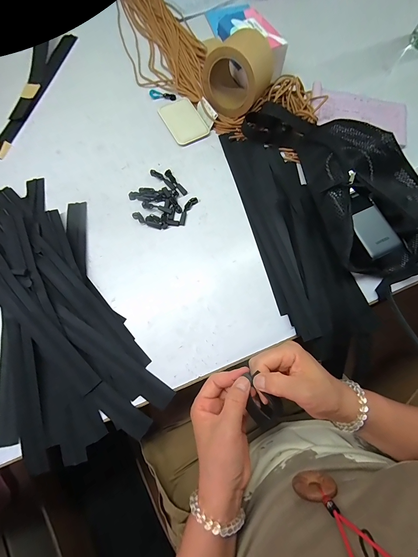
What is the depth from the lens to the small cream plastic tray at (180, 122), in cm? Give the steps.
Edge pixels: (170, 102), (195, 142)
Actual size parallel to the image plane ≈ 9.1 cm
Size in the image = sqrt((195 - 170)^2 + (142 - 102)^2) = 47 px
Focal length ≈ 250 px
Distance from the camera = focal length * actual size / size in the image = 250 * 9.1 / 47 = 48.4 cm
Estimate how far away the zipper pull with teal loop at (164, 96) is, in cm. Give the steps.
Edge pixels: (148, 93), (176, 99)
Actual size parallel to the image plane ≈ 5.7 cm
Size in the image = sqrt((176 - 148)^2 + (99 - 93)^2) = 29 px
Distance from the camera = focal length * actual size / size in the image = 250 * 5.7 / 29 = 49.1 cm
